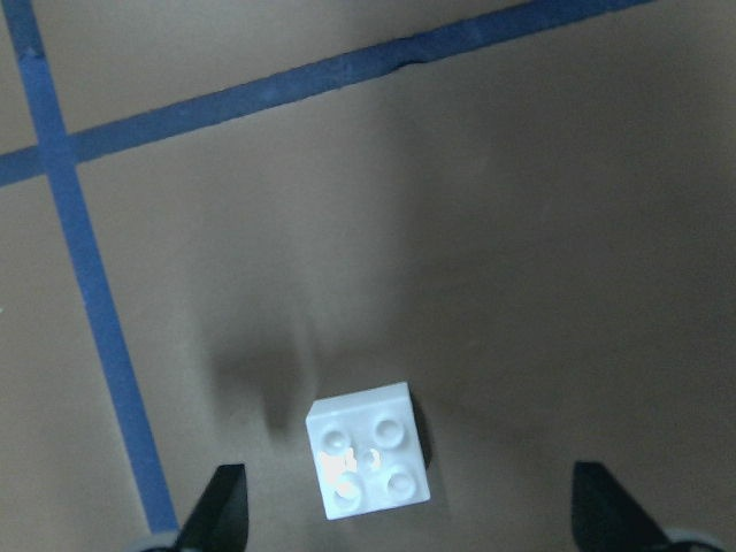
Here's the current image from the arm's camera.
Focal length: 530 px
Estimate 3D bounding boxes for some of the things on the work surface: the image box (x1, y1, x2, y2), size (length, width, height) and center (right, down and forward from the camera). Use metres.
- white toy brick: [306, 382, 430, 520], [0.032, 0.030, 0.021], [0.000, 0.051, 0.161] m

